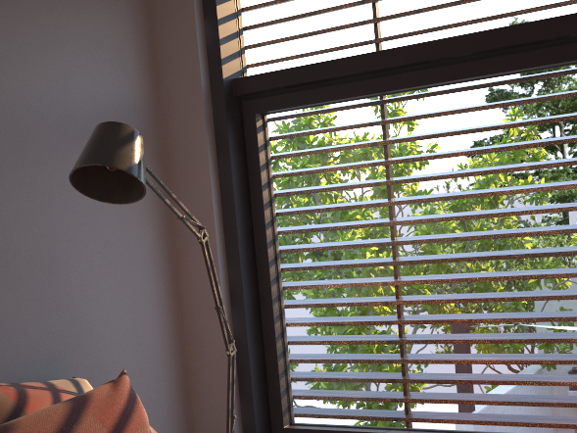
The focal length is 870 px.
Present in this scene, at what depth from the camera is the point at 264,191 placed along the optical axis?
3.25 m

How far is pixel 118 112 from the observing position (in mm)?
3093

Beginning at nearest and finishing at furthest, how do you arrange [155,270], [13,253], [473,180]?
[13,253] < [473,180] < [155,270]

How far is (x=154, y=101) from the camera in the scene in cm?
326

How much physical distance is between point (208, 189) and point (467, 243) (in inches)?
38.2

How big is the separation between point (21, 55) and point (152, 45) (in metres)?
0.63

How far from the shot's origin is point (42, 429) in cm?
198

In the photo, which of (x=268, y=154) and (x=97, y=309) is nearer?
(x=97, y=309)

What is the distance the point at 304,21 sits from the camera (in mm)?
3166

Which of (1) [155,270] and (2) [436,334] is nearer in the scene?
(2) [436,334]

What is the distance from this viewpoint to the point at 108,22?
10.2 ft

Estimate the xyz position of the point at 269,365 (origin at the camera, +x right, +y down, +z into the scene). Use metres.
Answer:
(-0.07, 0.56, 3.24)

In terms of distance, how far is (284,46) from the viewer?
3.21 metres

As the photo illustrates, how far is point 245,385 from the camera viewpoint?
3.21 meters

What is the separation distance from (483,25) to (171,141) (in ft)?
3.95

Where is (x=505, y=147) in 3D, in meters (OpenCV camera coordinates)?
(0.70, -0.22, 2.79)

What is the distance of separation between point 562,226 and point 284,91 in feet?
3.67

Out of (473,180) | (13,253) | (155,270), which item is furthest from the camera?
(155,270)

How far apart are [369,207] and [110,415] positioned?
51.0 inches

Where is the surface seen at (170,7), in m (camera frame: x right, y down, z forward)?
(-0.43, -0.76, 3.26)

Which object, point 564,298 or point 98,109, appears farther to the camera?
point 98,109

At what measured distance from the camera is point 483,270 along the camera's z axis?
2.84 meters

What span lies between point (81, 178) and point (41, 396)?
587mm
